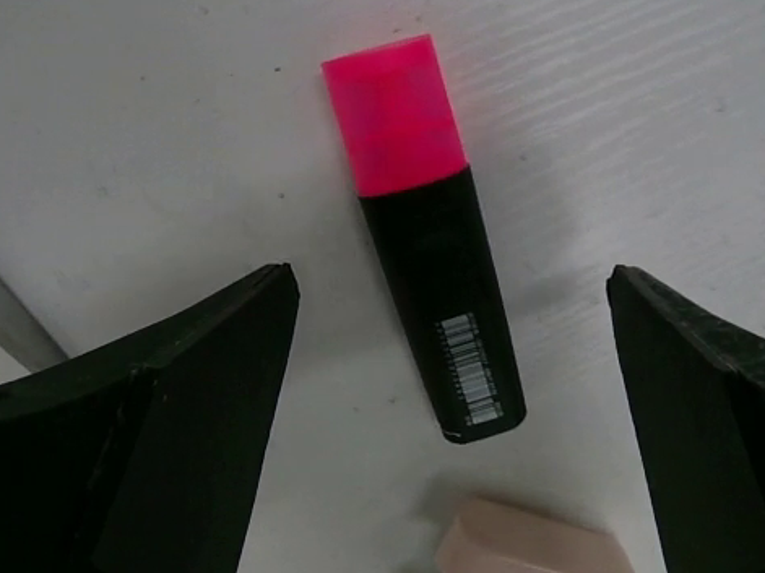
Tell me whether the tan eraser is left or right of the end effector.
Right
